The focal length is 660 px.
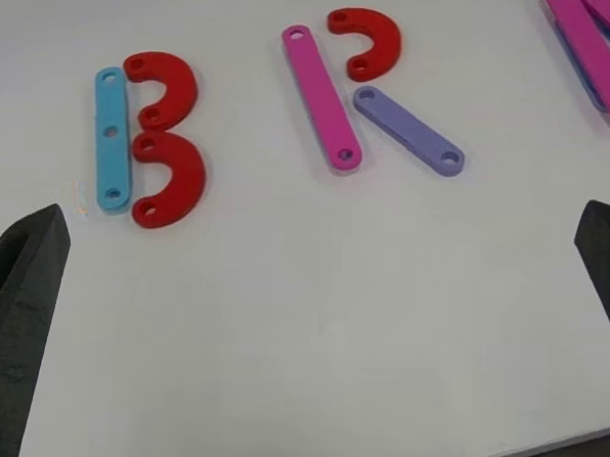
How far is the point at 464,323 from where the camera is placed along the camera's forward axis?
0.34 m

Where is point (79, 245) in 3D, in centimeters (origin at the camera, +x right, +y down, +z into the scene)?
(-13.2, 1.0, 38.2)

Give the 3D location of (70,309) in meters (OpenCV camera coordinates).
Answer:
(-0.130, 0.045, 0.359)

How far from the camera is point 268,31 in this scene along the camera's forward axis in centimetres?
47.0

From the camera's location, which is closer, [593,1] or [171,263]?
[171,263]

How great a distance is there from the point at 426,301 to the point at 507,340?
4.4 centimetres

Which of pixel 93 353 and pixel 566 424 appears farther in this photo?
pixel 93 353

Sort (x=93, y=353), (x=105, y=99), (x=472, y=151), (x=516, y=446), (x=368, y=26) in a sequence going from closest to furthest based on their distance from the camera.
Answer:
(x=516, y=446), (x=93, y=353), (x=472, y=151), (x=105, y=99), (x=368, y=26)

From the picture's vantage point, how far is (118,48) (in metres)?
0.47

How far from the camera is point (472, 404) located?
0.31 metres

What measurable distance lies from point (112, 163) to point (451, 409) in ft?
0.79

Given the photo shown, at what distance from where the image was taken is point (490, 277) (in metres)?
0.35

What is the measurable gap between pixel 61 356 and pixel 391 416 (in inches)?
6.87

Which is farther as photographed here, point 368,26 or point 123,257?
point 368,26

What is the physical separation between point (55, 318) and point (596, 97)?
0.34 metres

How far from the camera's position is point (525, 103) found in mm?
415

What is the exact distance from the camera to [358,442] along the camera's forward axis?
308 mm

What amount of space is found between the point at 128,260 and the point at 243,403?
11.1 centimetres

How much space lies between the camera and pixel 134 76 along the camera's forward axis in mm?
450

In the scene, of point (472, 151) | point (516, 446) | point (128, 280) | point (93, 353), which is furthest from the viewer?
point (472, 151)

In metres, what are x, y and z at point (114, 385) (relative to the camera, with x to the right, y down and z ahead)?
(-0.098, 0.081, 0.332)

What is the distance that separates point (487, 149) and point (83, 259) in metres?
0.25

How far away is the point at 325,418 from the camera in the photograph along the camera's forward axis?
31.5cm
